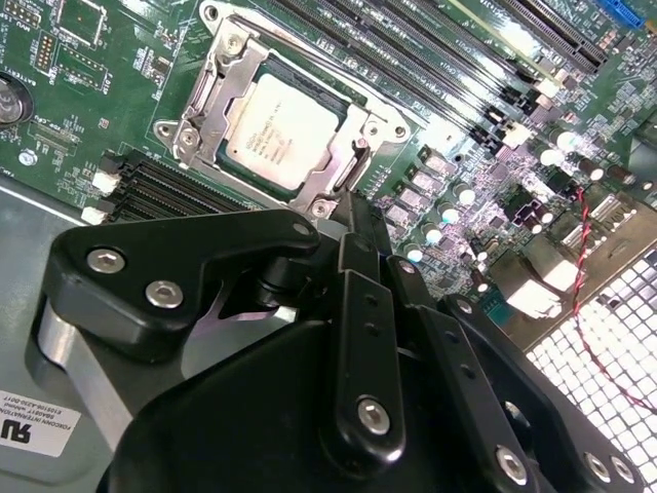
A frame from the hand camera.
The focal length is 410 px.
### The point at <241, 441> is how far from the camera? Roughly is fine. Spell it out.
Six centimetres.

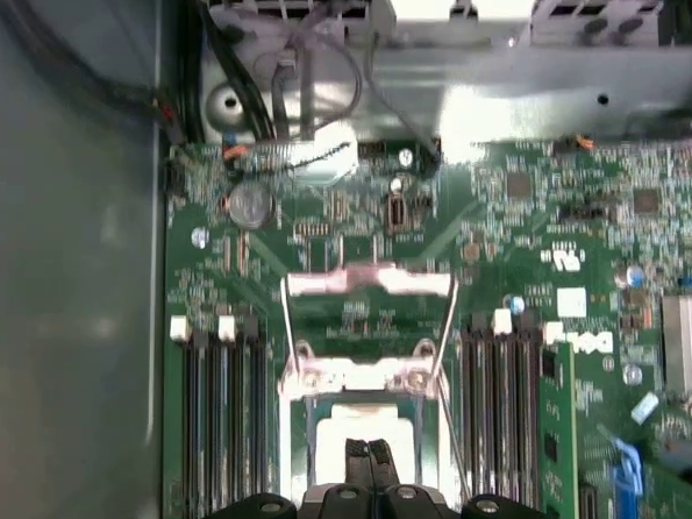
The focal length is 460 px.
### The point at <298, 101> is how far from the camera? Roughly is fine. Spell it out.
Twenty-three centimetres.

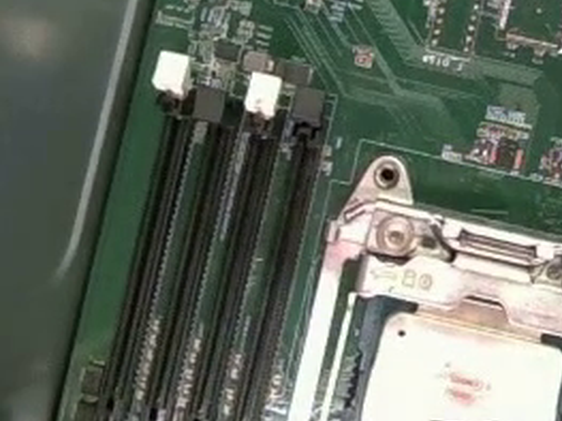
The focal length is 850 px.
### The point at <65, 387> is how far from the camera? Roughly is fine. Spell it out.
Twenty-one centimetres.

